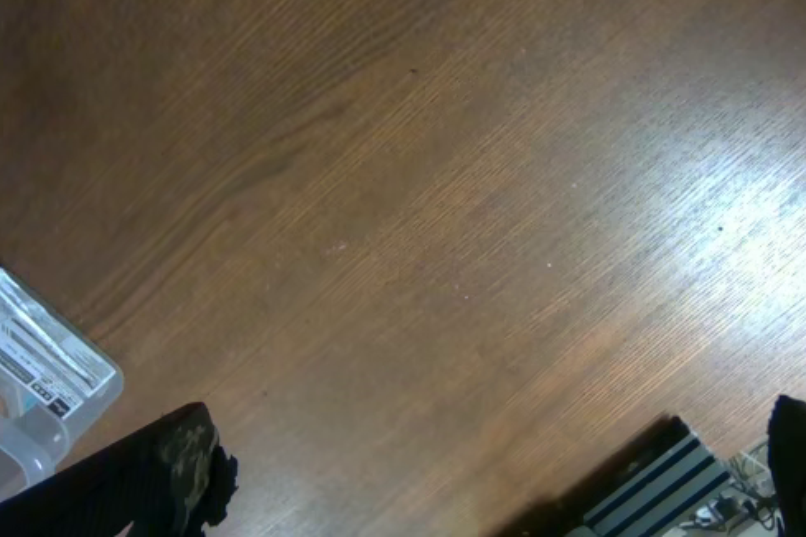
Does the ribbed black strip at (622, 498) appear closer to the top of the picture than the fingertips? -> no
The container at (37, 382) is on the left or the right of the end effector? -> left
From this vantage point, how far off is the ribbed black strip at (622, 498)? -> 0.39 meters
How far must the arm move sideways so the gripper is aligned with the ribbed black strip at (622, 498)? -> 0.11 meters right
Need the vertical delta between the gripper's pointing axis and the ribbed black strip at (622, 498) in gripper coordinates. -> 0.27 meters down
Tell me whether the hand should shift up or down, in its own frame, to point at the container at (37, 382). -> down
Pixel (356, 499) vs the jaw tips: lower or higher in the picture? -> lower
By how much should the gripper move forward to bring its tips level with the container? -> 0.16 meters
